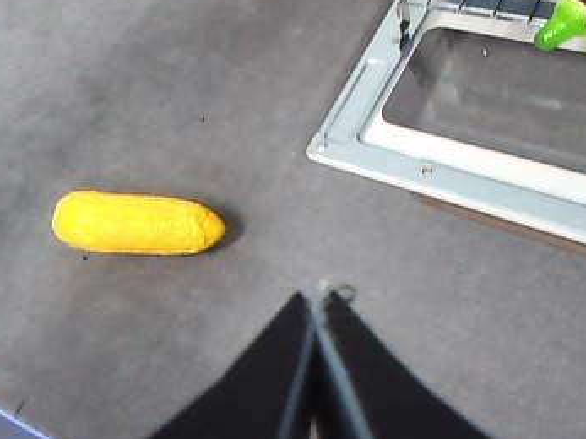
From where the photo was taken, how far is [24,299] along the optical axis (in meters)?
0.583

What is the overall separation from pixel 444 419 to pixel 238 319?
43.3cm

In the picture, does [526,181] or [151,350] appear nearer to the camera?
[526,181]

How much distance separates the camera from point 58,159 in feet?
2.086

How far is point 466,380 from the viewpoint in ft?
1.475

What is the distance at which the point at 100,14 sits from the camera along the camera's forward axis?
0.700 meters

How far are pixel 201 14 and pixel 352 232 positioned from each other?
10.38 inches

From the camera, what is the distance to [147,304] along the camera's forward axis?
544 mm

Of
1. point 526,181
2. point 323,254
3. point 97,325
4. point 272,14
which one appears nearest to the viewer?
point 526,181

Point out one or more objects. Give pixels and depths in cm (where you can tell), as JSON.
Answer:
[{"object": "table", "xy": [70, 16], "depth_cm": 71.3}, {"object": "lowered glass door", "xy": [576, 117]}]

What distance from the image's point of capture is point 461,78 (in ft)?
1.778

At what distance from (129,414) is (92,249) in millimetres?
120

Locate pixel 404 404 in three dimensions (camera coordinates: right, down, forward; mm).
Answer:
(13, 22, 93)

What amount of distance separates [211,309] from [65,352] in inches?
4.42

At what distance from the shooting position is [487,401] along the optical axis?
0.441 metres

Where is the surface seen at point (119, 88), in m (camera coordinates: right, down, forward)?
(-0.149, -0.112, 0.650)

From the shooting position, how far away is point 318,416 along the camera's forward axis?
11.7cm

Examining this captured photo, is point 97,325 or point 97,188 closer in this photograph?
point 97,325
